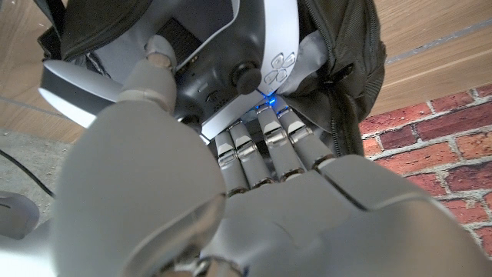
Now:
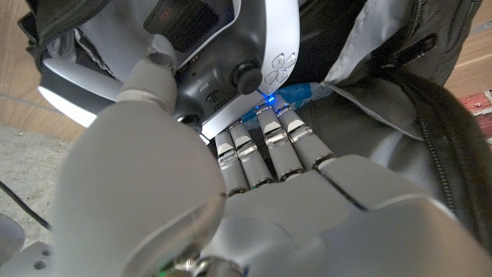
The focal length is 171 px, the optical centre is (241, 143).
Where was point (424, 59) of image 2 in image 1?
[349, 79]
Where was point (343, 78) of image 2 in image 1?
[292, 92]
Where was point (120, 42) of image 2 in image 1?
[123, 57]
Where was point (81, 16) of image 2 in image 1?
[99, 42]
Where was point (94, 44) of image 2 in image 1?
[100, 58]
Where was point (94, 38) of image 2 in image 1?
[102, 53]
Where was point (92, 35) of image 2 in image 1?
[100, 51]
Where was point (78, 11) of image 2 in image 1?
[97, 39]
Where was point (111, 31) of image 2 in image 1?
[116, 49]
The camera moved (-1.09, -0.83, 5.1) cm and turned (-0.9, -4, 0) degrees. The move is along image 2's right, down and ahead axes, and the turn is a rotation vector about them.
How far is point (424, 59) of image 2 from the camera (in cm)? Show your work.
Same point in image 1: (349, 79)
Lens distortion: small, but non-square pixels can throw off triangulation
Depth ≈ 16.0 cm
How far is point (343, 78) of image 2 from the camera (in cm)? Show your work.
Same point in image 1: (292, 92)
Lens distortion: small, but non-square pixels can throw off triangulation
Depth ≈ 14.3 cm
